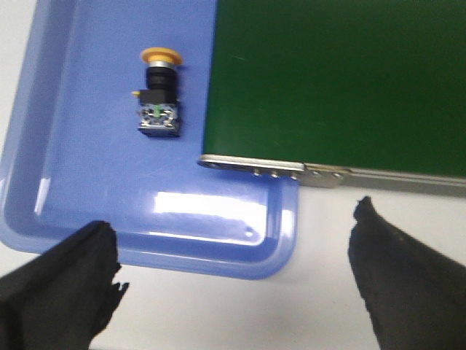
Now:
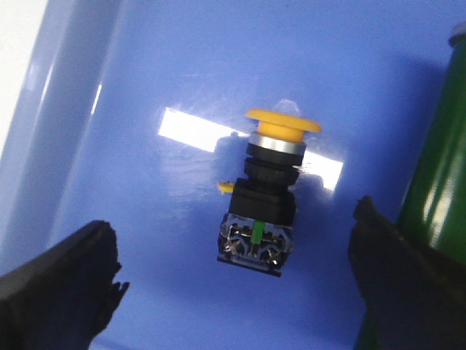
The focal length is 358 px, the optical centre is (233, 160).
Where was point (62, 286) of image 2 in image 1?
on the gripper
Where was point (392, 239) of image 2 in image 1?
on the gripper
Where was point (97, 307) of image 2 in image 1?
on the gripper
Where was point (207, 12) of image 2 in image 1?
[116, 20]
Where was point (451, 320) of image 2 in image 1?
on the gripper
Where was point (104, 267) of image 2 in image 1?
on the gripper
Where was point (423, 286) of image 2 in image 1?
on the gripper
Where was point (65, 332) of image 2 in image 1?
on the gripper
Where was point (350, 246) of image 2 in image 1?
on the gripper
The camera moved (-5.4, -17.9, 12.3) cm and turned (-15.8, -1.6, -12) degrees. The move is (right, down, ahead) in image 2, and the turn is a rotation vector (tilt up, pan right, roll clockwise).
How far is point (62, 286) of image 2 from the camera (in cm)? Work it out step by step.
In image 1: it moves with the camera, so can't triangulate
Depth by eye: about 8.1 cm
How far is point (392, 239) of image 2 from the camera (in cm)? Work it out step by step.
In image 1: it moves with the camera, so can't triangulate
Depth by eye: about 9.2 cm
